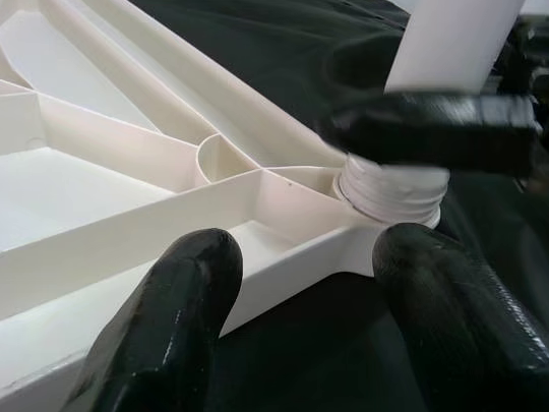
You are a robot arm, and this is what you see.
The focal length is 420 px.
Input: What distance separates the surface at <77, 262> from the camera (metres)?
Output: approximately 0.107 metres
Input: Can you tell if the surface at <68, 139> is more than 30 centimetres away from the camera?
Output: nope
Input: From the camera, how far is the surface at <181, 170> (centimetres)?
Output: approximately 14.7 centimetres
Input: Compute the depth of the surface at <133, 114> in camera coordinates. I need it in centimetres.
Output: approximately 19.2 centimetres
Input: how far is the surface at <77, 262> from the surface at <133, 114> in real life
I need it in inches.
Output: approximately 4.1 inches
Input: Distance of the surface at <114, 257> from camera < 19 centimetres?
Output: yep
